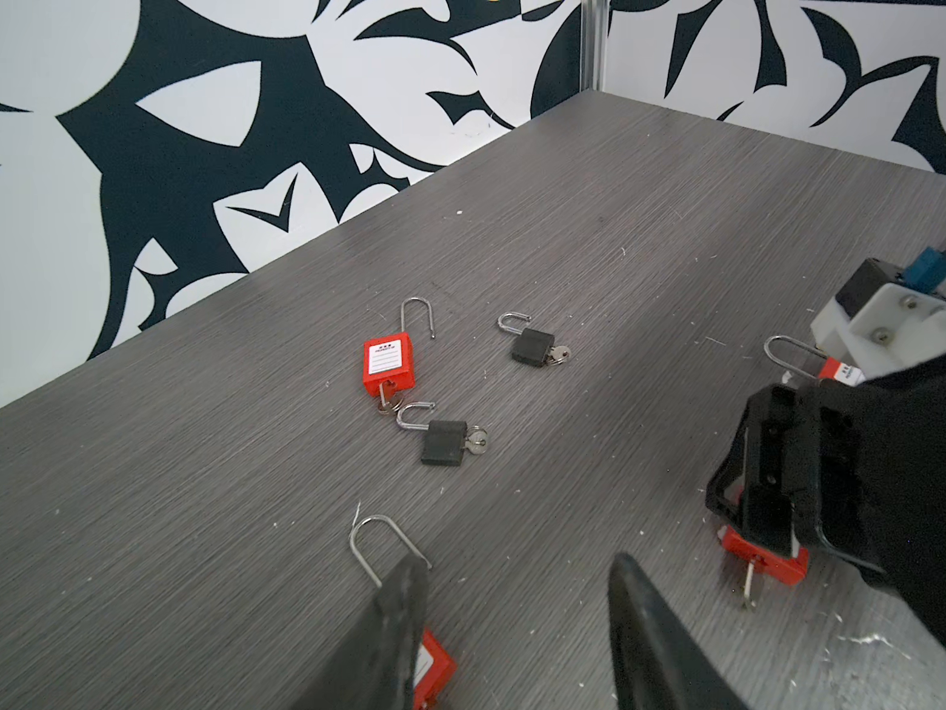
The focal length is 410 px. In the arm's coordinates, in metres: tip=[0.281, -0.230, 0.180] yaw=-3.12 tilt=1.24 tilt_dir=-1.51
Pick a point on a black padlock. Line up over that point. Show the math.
Black padlock: pixel (451, 435)
Where the gripper would land: (544, 686)
Gap right in the image ~ -0.059 m
Gap up in the image ~ 0.137 m
Image right, in the arm's axes = (cos(yaw), sin(yaw)) = (cos(-3.12), sin(-3.12)) = (-1.000, -0.022)
Image up, in the arm's axes = (-sin(yaw), cos(yaw)) = (0.022, -1.000)
Move = gap right * image right + gap up * image up = -0.059 * (-1.000, -0.022) + 0.137 * (0.022, -1.000) = (0.062, -0.136) m
Target = tip + move = (0.281, -0.230) + (0.062, -0.136) = (0.343, -0.366) m
Length of the move = sqrt(0.062**2 + (-0.136)**2) = 0.149 m
Lined up before moving (within 0.02 m)? 0.149 >= 0.02, so no
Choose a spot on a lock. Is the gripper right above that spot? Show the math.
Lock: pixel (536, 350)
Where the gripper would land: (544, 686)
Gap right in the image ~ 0.009 m
Gap up in the image ~ 0.211 m
Image right, in the arm's axes = (cos(yaw), sin(yaw)) = (cos(-3.12), sin(-3.12)) = (-1.000, -0.022)
Image up, in the arm's axes = (-sin(yaw), cos(yaw)) = (0.022, -1.000)
Move = gap right * image right + gap up * image up = 0.009 * (-1.000, -0.022) + 0.211 * (0.022, -1.000) = (-0.004, -0.211) m
Target = tip + move = (0.281, -0.230) + (-0.004, -0.211) = (0.277, -0.441) m
Length of the move = sqrt((-0.004)**2 + (-0.211)**2) = 0.211 m
Lined up (within 0.02 m)? 0.211 >= 0.02, so no
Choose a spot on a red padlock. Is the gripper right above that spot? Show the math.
Red padlock: pixel (390, 350)
Where the gripper would land: (544, 686)
Gap right in the image ~ -0.116 m
Gap up in the image ~ 0.214 m
Image right, in the arm's axes = (cos(yaw), sin(yaw)) = (cos(-3.12), sin(-3.12)) = (-1.000, -0.022)
Image up, in the arm's axes = (-sin(yaw), cos(yaw)) = (0.022, -1.000)
Move = gap right * image right + gap up * image up = -0.116 * (-1.000, -0.022) + 0.214 * (0.022, -1.000) = (0.121, -0.211) m
Target = tip + move = (0.281, -0.230) + (0.121, -0.211) = (0.402, -0.441) m
Length of the move = sqrt(0.121**2 + (-0.211)**2) = 0.243 m
Lined up (within 0.02 m)? 0.243 >= 0.02, so no
